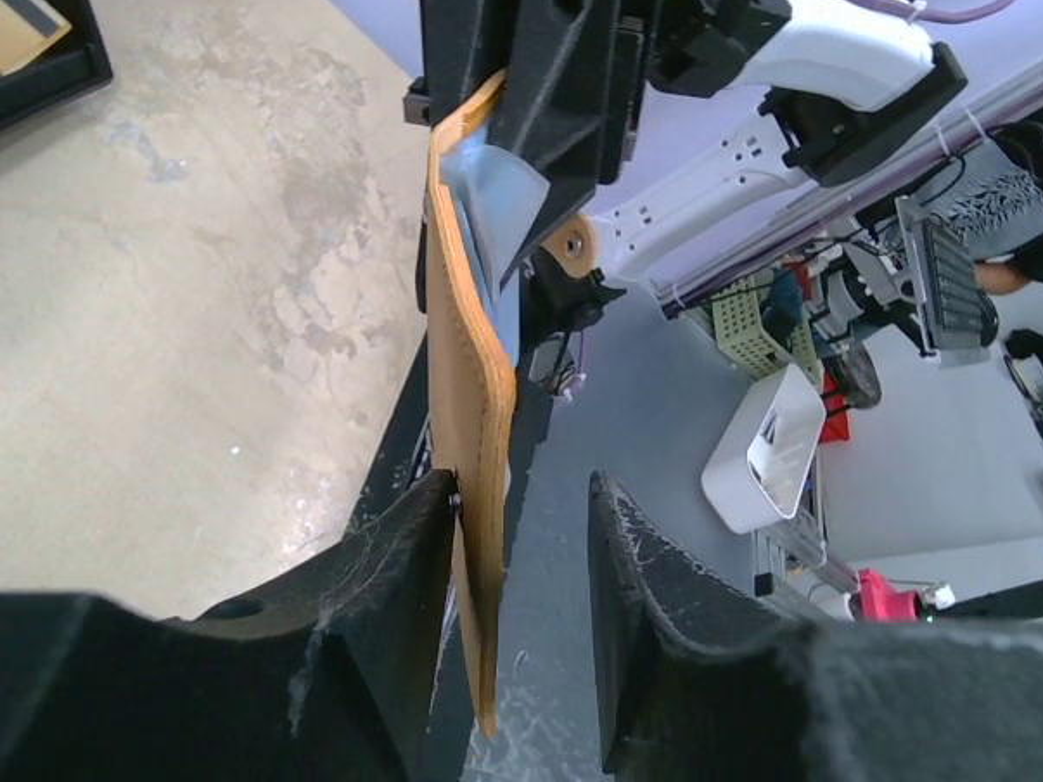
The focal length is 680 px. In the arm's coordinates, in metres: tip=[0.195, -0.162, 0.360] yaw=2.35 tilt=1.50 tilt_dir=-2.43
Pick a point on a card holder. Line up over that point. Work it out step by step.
Card holder: at (464, 384)
Going straight down, the gripper lands at: (98, 709)
Error right in the picture ≈ -0.026 m, after correcting for the viewing angle (in raw pixels, the point is right of the landing spot)
Error up in the picture ≈ 0.010 m
Picture right, in the arm's axes = (cos(yaw), sin(yaw)) = (cos(2.35), sin(2.35)) = (-0.703, 0.711)
Picture up, in the arm's axes = (-sin(yaw), cos(yaw)) = (-0.711, -0.703)
Move = error right × picture right + error up × picture up = -0.026 × (-0.703, 0.711) + 0.010 × (-0.711, -0.703) = (0.011, -0.026) m
New position = tip + move = (0.195, -0.162) + (0.011, -0.026) = (0.206, -0.188) m
Length of the move = √(0.011² + (-0.026)²) = 0.028 m
Lined up before the move (within 0.02 m)? 0.028 ≥ 0.02, so no
